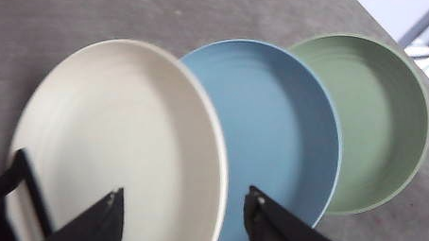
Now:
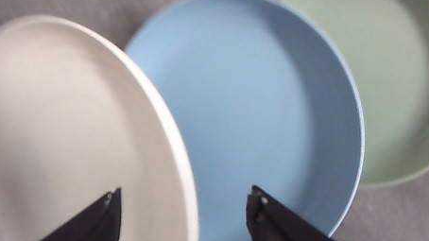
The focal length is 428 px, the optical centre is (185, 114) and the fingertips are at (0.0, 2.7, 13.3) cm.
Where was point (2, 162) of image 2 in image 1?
[61, 158]
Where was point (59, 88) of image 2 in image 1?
[115, 98]
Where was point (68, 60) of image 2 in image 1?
[127, 75]
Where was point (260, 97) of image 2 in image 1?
[261, 123]
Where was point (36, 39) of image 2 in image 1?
[102, 58]
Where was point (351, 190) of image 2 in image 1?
[327, 199]
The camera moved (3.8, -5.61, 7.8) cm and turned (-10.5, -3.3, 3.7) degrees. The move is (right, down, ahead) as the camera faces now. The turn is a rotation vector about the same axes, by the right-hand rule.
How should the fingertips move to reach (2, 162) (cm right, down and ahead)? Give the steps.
In image 1: (61, 158)
Lens distortion: small
Corrected for the turn = (61, 158) rotated by (10.5, 3.3, -3.7) degrees = (88, 86)
Shift in x = 88 - 2 = 86 px
Pixels from centre = 88 - 185 = -97 px
Depth = (focal length · move right - pixels from centre · move ahead) / shift = (428 · 3.8 - (-97) · 7.8) / 86 = (1626.4 - (-756.6)) / 86 = 2383 / 86 = 27.7 cm
Right of the camera = (x - centre x) · depth / focal length = (2 - 185) · 27.7 / 428 = -11.8 cm
Down from the camera = (y - centre y) · depth / focal length = (162 - 114) · 27.7 / 428 = 3.1 cm
From the fingertips = (right, down, depth) - fingertips = (-11.8, 3.1, 27.7) - (0.0, 2.7, 13.3) = (-11.8, 0.4, 14.4) cm
Between the fingers? no
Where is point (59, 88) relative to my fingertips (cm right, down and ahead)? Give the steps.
In image 1: (115, 98)
Lens distortion: small
Corrected for the turn = (115, 98) rotated by (10.5, 3.3, -3.7) degrees = (135, 22)
Shift in x = 135 - 59 = 76 px
Pixels from centre = 135 - 185 = -50 px
Depth = (focal length · move right - pixels from centre · move ahead) / shift = (428 · 3.8 - (-50) · 7.8) / 76 = (1626.4 - (-390)) / 76 = 2016.4 / 76 = 26.5 cm
Right of the camera = (x - centre x) · depth / focal length = (59 - 185) · 26.5 / 428 = -7.8 cm
Down from the camera = (y - centre y) · depth / focal length = (88 - 114) · 26.5 / 428 = -1.6 cm
From the fingertips = (right, down, depth) - fingertips = (-7.8, -1.6, 26.5) - (0.0, 2.7, 13.3) = (-7.8, -4.3, 13.2) cm
Between the fingers? no
